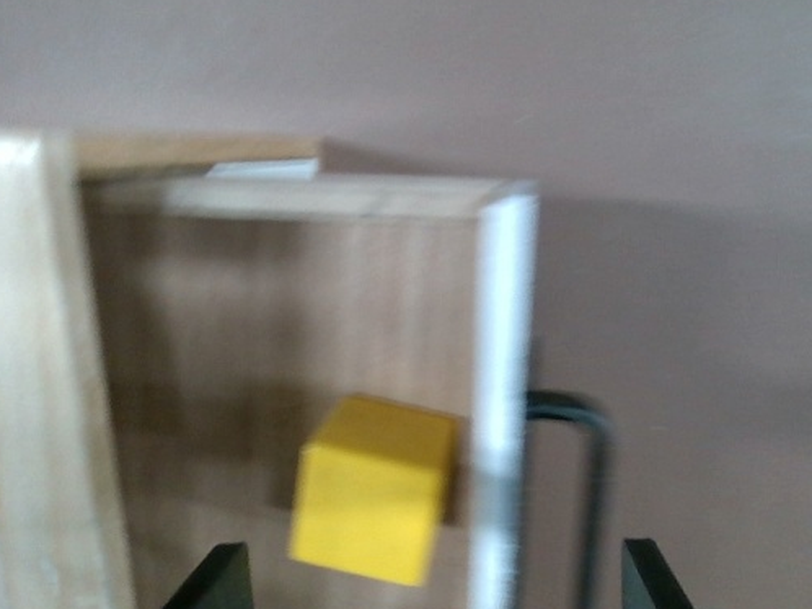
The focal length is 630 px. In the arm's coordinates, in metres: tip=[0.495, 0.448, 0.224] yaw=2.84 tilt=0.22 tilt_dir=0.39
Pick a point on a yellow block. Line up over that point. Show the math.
Yellow block: at (379, 457)
Where the gripper would land: (477, 440)
Error right in the image ≈ -0.028 m
Error up in the image ≈ 0.005 m (measured parallel to the ground, though from here the point appears below the landing spot)
Image right, in the arm's axes = (cos(yaw), sin(yaw)) = (cos(2.84), sin(2.84)) = (-0.955, 0.297)
Image up, in the arm's axes = (-sin(yaw), cos(yaw)) = (-0.297, -0.955)
Move = error right × image right + error up × image up = -0.028 × (-0.955, 0.297) + 0.005 × (-0.297, -0.955) = (0.025, -0.013) m
Target = tip + move = (0.495, 0.448) + (0.025, -0.013) = (0.520, 0.435) m
Length of the move = √(0.025² + (-0.013)²) = 0.028 m
Lined up to begin with (within 0.02 m)? 0.028 ≥ 0.02, so no
